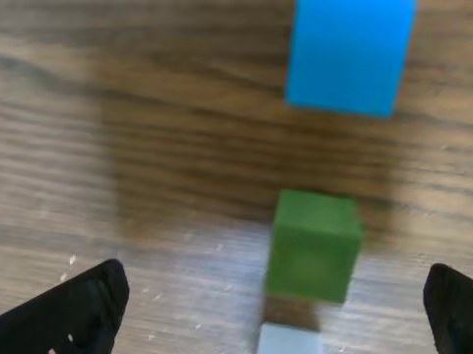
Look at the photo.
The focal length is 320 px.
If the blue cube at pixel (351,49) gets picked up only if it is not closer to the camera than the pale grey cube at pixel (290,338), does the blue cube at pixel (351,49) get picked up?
no
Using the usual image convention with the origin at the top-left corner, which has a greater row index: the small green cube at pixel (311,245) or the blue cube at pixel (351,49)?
the small green cube
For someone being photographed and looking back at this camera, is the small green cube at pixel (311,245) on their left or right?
left
